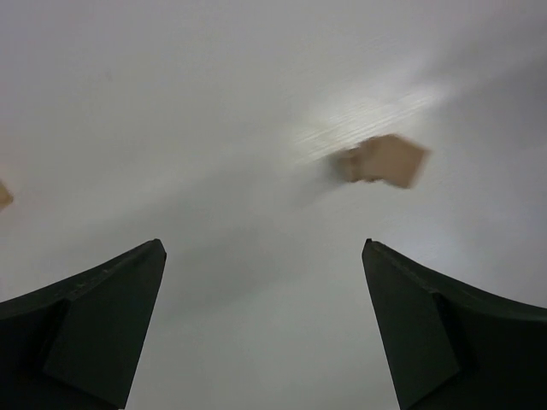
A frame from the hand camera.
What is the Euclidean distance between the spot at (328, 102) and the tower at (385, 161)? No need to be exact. About 152 mm.
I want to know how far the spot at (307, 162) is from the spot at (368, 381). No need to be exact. About 277 mm.
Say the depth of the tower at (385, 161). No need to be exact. About 240 mm.
